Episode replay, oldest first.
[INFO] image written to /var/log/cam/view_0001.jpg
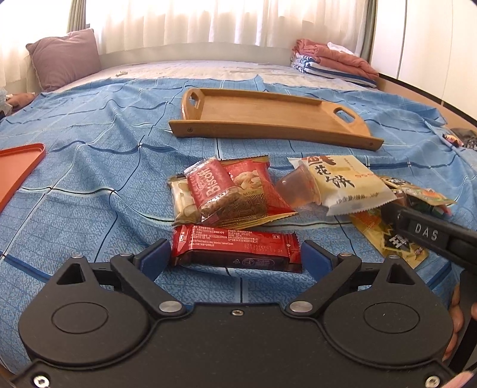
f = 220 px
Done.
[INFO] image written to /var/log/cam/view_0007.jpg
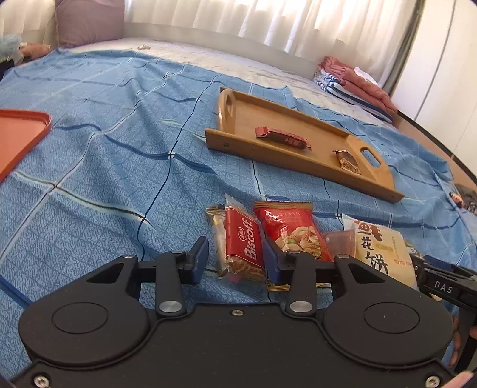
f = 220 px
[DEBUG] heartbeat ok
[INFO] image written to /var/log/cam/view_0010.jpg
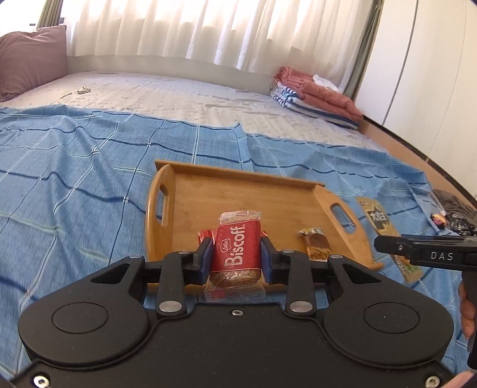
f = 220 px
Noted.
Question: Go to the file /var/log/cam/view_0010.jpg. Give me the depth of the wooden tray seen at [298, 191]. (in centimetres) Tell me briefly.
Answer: About 46.3 cm from the camera.

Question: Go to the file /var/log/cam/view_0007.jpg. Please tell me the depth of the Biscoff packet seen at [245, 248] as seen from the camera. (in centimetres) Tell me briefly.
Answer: About 15.5 cm.

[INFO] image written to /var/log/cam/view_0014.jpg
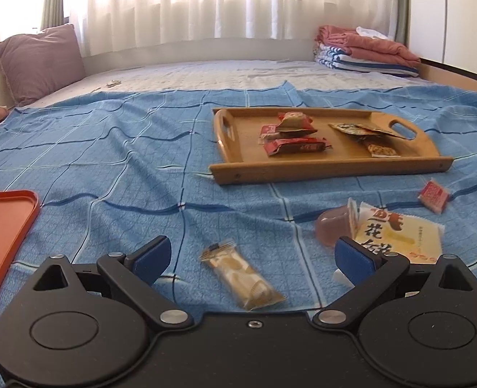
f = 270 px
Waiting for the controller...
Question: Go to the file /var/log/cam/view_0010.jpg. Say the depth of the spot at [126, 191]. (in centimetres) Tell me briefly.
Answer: 32.1 cm, roughly.

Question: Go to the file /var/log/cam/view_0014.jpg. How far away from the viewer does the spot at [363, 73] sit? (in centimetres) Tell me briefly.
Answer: 118.5 cm, roughly.

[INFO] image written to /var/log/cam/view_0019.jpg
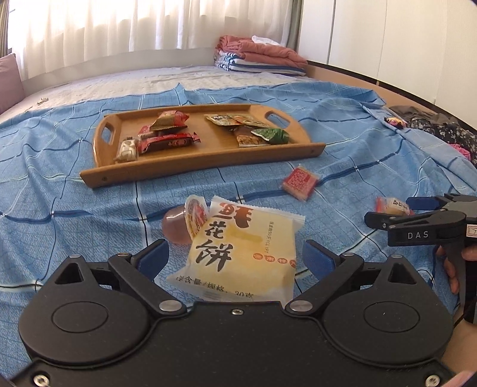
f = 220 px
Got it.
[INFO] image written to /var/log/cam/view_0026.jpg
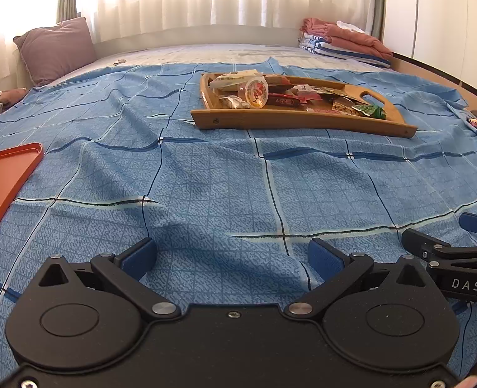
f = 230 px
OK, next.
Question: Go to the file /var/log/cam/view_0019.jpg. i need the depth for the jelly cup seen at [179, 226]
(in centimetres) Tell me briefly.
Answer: Close to 18.2 cm.

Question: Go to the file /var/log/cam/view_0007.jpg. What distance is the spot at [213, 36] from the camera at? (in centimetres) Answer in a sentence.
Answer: I'd say 132.0 cm.

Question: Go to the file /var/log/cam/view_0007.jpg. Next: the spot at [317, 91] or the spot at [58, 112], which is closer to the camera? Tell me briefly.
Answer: The spot at [58, 112], I think.

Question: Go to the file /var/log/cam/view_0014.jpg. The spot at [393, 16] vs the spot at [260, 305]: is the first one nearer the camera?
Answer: no

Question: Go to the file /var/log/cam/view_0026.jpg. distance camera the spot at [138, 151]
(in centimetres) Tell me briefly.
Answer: About 24.0 cm.

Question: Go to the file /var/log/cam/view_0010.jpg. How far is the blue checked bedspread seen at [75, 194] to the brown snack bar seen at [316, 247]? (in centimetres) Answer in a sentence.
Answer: I'd say 38.3 cm.

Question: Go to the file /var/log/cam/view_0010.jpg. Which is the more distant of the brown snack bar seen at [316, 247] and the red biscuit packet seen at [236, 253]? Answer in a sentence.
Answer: The brown snack bar is the farther one.

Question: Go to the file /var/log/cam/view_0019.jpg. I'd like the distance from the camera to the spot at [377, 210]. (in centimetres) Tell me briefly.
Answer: About 24.7 cm from the camera.

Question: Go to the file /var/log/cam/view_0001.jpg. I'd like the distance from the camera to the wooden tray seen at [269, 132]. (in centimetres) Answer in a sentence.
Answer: Its depth is about 32.3 cm.

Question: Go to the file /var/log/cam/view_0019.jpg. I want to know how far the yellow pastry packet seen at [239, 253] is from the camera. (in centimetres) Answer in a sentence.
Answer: The depth is 15.8 cm.

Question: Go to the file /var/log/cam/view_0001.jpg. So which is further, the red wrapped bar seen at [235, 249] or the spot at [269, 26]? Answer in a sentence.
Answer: The more distant is the spot at [269, 26].

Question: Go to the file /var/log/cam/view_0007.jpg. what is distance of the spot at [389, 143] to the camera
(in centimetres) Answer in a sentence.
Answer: I'd say 72.5 cm.

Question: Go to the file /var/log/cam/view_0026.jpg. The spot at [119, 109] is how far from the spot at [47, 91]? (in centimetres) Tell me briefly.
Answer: Around 63.8 cm.

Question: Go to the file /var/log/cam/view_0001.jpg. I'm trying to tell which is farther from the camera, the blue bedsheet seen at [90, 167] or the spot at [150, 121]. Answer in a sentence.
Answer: The more distant is the spot at [150, 121].

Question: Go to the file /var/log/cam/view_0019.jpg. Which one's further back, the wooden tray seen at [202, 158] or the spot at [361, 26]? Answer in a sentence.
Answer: The spot at [361, 26] is the more distant one.

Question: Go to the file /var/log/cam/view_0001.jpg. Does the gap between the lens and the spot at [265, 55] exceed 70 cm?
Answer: yes

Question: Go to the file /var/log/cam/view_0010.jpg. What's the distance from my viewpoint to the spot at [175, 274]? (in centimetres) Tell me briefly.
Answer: Approximately 8.0 cm.

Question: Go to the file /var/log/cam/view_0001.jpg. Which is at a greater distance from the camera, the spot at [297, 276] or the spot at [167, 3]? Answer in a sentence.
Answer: It's the spot at [167, 3].

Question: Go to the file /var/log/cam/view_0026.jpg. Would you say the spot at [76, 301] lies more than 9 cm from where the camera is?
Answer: no

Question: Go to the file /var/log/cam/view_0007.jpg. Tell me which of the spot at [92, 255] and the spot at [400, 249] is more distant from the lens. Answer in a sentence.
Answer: It would be the spot at [400, 249].

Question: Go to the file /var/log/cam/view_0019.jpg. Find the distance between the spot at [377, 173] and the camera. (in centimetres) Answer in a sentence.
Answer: The spot at [377, 173] sits about 33.7 cm away.

